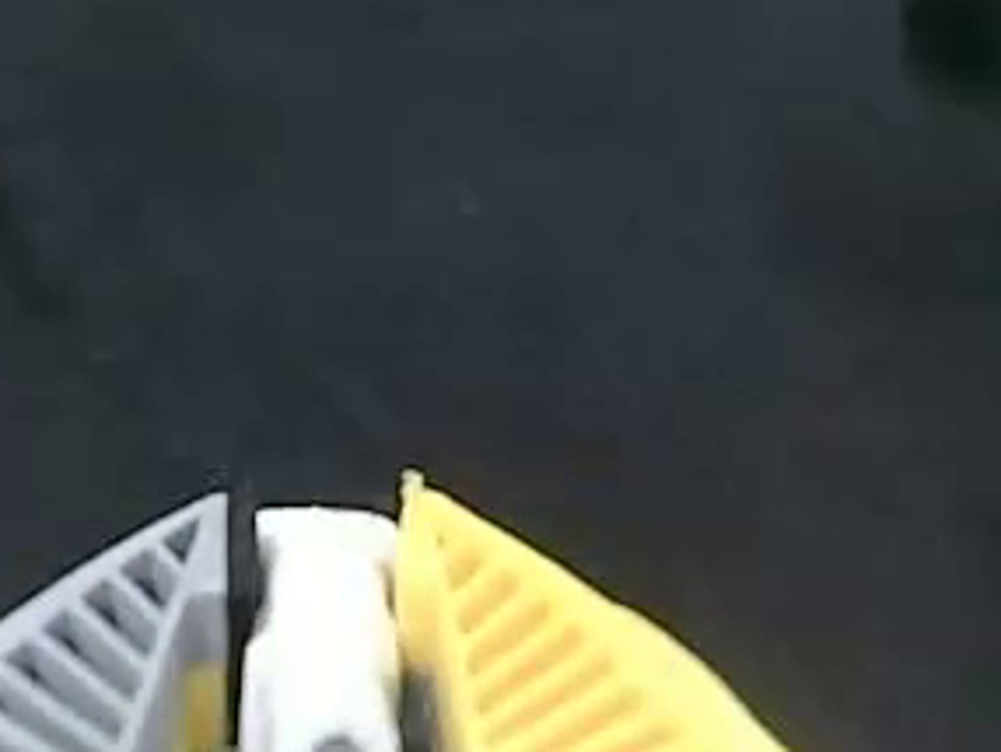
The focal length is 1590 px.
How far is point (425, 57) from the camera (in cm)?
31.3
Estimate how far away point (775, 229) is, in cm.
31.0
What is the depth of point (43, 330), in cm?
25.0
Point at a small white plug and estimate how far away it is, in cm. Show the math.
Pixel: (320, 662)
Edge pixels: (243, 678), (397, 678)
Size in the image = 397 - 243 = 154 px
Real size: about 1.1 cm
Distance = focal length * real size / size in the image = 1590 * 1.1 / 154 = 11.4 cm
